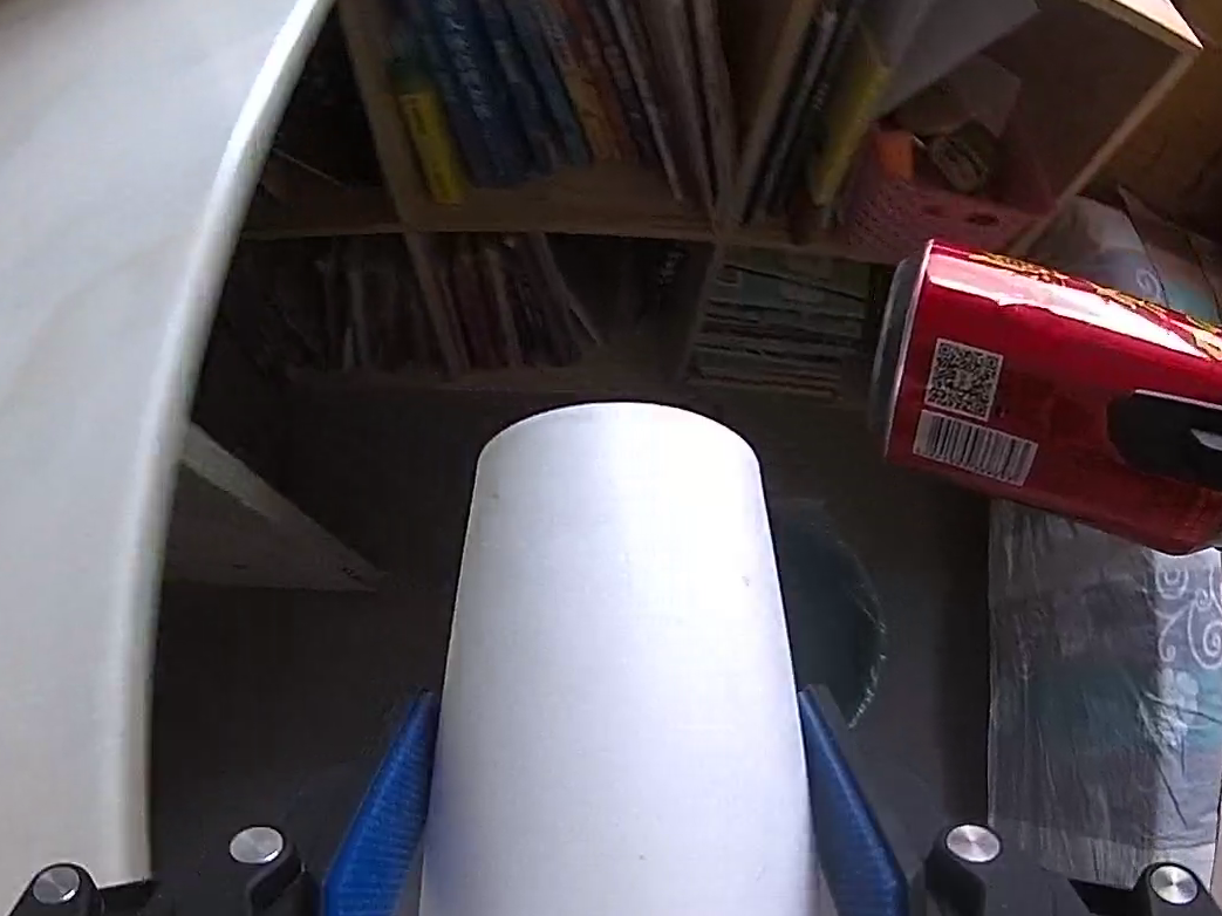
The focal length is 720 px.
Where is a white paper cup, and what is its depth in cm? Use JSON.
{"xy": [614, 706], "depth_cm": 8.6}
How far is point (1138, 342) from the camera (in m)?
0.129
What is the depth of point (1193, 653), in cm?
49.4
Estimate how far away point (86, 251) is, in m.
0.169
